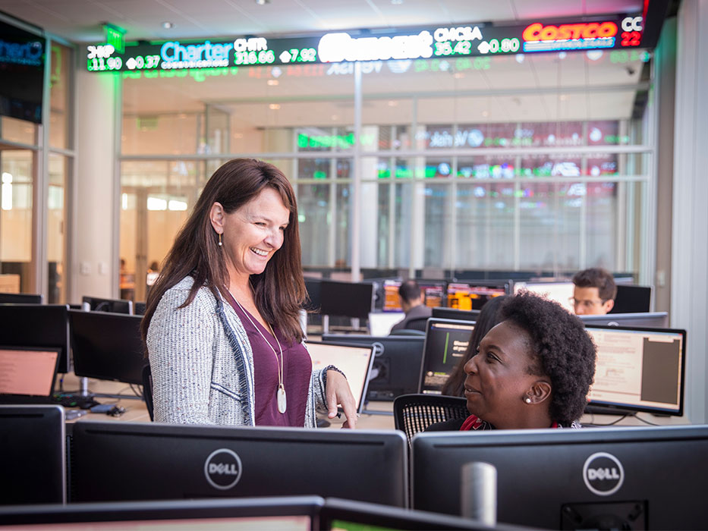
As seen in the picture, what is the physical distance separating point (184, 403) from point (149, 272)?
7.72 meters

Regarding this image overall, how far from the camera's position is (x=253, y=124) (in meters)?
8.60

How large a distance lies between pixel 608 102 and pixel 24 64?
251 inches

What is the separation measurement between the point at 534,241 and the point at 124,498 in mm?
7875

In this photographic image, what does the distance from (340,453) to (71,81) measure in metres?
8.55

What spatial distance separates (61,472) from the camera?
1115mm

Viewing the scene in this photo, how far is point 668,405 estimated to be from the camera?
10.5 feet

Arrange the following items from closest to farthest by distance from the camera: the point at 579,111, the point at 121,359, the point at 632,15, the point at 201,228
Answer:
the point at 201,228 < the point at 121,359 < the point at 632,15 < the point at 579,111

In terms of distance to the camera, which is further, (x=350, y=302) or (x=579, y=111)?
(x=579, y=111)

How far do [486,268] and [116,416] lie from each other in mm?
5807

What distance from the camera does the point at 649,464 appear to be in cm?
105

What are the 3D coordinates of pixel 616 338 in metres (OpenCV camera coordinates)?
(1.24, 0.35, 3.28)

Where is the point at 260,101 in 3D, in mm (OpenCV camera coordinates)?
(-1157, -2037, 8578)

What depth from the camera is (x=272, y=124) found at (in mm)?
8556

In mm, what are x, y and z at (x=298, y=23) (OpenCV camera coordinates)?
(-606, -2645, 7574)

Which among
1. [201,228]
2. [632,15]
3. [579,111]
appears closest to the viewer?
[201,228]

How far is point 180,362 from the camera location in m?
1.42

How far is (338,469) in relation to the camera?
3.41ft

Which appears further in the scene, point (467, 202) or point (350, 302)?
point (467, 202)

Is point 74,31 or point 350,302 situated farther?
point 74,31

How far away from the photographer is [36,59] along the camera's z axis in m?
7.50

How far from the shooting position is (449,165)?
834 cm

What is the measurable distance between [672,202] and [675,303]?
1.33 metres
